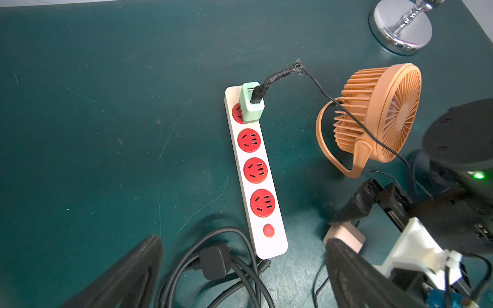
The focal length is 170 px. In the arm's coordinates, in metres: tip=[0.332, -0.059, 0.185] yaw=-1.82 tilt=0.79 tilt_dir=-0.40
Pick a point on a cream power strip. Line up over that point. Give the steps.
Cream power strip: pixel (256, 171)
Going straight down, the gripper lands at: (228, 222)
Gap right in the image ≈ 0.039 m
Gap up in the image ≈ 0.068 m
Image right, in the arm's axes = (cos(yaw), sin(yaw)) = (cos(-1.82), sin(-1.82)) = (-0.247, -0.969)
Image up, in the arm's axes = (-sin(yaw), cos(yaw)) = (0.969, -0.247)
Move = gap right × image right + gap up × image up = 0.039 × (-0.247, -0.969) + 0.068 × (0.969, -0.247) = (0.056, -0.055) m
Goal = tip + move = (0.332, -0.059) + (0.056, -0.055) = (0.388, -0.114) m
Distance to move = √(0.056² + (-0.055)²) = 0.078 m
Lined up before the move (within 0.02 m)? 0.078 ≥ 0.02, so no
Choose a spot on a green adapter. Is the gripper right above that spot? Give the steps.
Green adapter: pixel (249, 106)
Going straight down, the gripper lands at: (228, 222)
Gap right in the image ≈ 0.022 m
Gap up in the image ≈ 0.141 m
Image right, in the arm's axes = (cos(yaw), sin(yaw)) = (cos(-1.82), sin(-1.82)) = (-0.247, -0.969)
Image up, in the arm's axes = (-sin(yaw), cos(yaw)) = (0.969, -0.247)
Move = gap right × image right + gap up × image up = 0.022 × (-0.247, -0.969) + 0.141 × (0.969, -0.247) = (0.131, -0.056) m
Goal = tip + move = (0.332, -0.059) + (0.131, -0.056) = (0.463, -0.115) m
Distance to move = √(0.131² + (-0.056)²) = 0.142 m
Lined up (within 0.02 m)? 0.142 ≥ 0.02, so no
